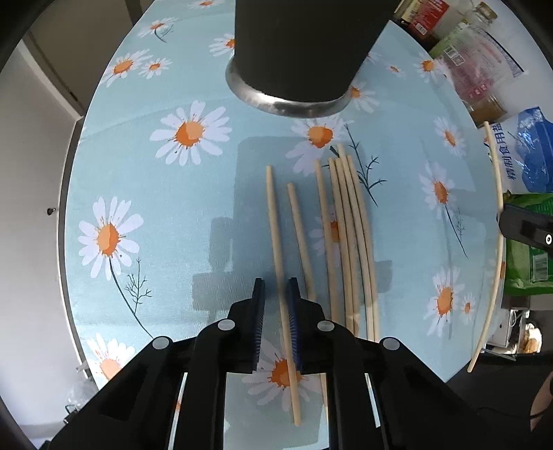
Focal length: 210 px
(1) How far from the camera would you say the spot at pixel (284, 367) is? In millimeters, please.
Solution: I'd say 123 mm.
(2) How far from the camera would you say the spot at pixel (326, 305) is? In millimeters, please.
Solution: I'd say 133 mm.
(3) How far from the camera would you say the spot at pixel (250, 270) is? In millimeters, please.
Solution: I'd say 130 mm.
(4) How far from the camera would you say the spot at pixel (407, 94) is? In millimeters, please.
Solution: I'd say 182 mm.
